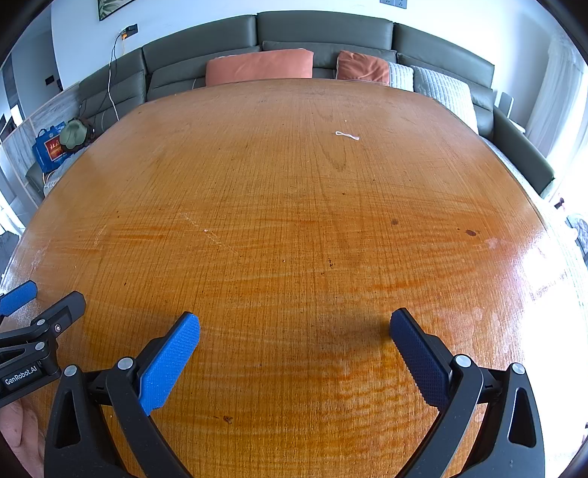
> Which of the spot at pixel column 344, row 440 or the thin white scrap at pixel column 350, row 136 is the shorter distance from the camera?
The spot at pixel column 344, row 440
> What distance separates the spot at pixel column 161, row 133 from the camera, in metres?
0.247 metres
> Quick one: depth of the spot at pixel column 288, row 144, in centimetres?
21.5 centimetres
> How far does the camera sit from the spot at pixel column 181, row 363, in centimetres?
8.2 centimetres
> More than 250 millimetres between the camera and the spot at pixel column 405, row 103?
Yes
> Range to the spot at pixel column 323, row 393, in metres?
0.086 metres
